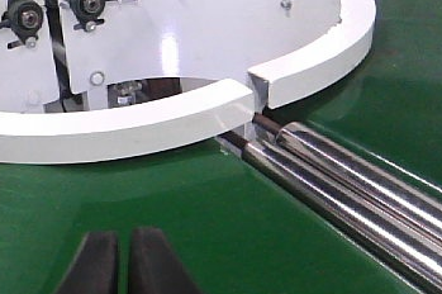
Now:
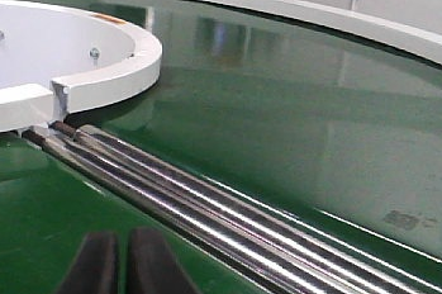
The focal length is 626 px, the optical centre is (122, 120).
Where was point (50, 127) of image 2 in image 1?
[249, 123]
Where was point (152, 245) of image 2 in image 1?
on the gripper
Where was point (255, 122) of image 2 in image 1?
out of view
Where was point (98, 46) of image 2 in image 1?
out of view
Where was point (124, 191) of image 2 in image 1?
[351, 227]
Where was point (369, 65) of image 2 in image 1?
out of view
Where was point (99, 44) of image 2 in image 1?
out of view
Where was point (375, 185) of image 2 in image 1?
out of view
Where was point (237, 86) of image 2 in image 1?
out of view
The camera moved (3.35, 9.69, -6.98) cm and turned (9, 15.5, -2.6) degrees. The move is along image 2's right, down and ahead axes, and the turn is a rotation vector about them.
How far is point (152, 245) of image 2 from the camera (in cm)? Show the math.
Match in image 1: it moves with the camera, so can't triangulate
Depth by eye ≈ 11.9 cm
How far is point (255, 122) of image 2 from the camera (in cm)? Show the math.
Match in image 1: out of view, so can't triangulate
Depth by eye ≈ 73.9 cm
